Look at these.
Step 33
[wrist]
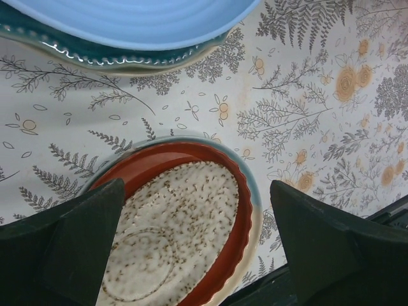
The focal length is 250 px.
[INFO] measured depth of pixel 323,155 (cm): 34
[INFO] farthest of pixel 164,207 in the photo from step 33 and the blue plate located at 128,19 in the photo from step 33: pixel 164,207 in the photo from step 33
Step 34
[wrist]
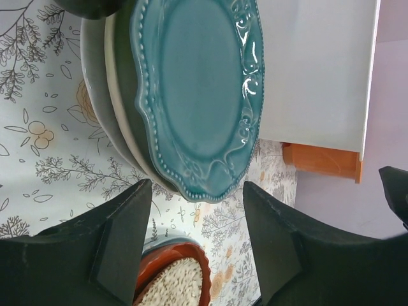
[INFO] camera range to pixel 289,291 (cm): 7
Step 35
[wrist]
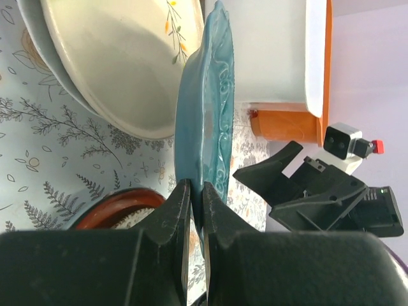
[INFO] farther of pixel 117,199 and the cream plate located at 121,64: pixel 117,199
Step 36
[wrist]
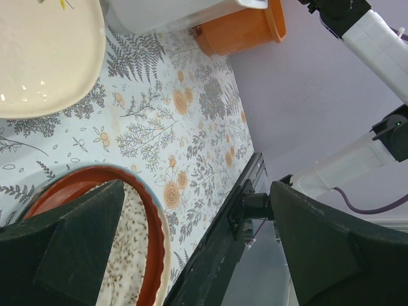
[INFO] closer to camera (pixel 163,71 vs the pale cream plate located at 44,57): pale cream plate located at 44,57
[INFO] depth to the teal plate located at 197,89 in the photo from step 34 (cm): 20
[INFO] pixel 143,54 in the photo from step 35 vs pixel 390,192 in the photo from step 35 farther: pixel 390,192 in the photo from step 35
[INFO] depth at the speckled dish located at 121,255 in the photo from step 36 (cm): 26
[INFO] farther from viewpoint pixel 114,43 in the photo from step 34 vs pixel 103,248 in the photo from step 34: pixel 114,43 in the photo from step 34
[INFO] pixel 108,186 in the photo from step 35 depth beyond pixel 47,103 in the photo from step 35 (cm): 6
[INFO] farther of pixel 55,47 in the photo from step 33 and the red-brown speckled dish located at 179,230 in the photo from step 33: red-brown speckled dish located at 179,230 in the photo from step 33
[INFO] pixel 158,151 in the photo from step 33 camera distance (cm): 20
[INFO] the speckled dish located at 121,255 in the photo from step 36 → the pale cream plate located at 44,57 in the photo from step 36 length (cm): 20
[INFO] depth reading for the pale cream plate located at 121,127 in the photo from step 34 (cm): 14
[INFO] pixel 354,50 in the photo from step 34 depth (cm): 27
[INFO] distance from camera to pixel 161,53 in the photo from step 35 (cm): 25
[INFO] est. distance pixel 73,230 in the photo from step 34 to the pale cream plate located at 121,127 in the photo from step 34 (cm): 8
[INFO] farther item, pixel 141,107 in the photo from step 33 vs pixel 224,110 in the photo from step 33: pixel 224,110 in the photo from step 33
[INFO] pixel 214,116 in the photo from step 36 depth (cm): 58
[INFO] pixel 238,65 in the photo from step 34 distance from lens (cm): 25
